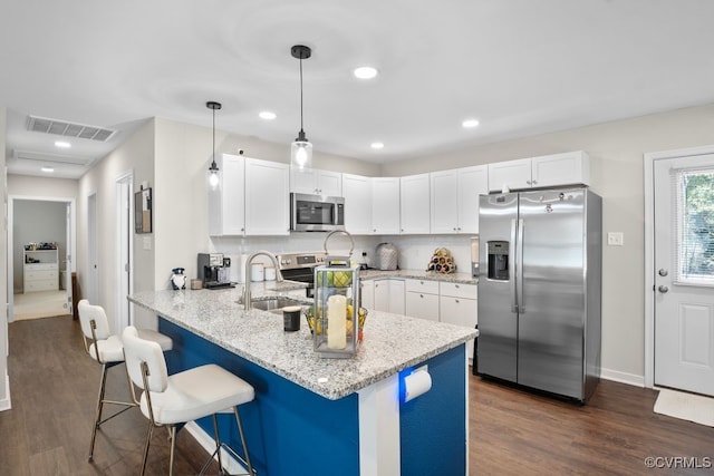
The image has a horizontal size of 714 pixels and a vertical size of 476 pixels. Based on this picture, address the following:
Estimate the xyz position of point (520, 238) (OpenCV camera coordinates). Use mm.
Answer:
(1439, 0, 3396)

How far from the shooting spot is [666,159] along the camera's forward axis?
11.0 feet

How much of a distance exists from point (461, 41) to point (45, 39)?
2258mm

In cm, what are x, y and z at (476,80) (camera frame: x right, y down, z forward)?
(83, -109, 267)

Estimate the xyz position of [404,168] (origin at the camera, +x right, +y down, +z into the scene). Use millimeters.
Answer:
(669, -976, 5441)

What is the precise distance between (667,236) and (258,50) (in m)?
3.62

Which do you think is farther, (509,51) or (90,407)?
(90,407)

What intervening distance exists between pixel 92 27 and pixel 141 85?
0.75 meters

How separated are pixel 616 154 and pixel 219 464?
4.06 metres

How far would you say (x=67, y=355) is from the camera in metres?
4.46

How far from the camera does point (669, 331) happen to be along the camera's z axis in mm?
3355

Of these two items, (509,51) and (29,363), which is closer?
(509,51)

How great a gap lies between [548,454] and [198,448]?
2.23 metres

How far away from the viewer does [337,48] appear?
2.18 m

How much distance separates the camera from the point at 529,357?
3.37 metres

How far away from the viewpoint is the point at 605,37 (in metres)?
2.08

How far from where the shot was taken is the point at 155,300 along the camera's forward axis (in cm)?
286

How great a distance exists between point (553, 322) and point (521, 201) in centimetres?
107

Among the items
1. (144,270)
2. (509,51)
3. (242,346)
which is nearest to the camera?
(242,346)

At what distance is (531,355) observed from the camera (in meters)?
3.36

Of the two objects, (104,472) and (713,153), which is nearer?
(104,472)

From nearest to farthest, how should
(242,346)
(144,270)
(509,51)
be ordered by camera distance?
1. (242,346)
2. (509,51)
3. (144,270)

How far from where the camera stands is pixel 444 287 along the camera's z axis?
4.25m
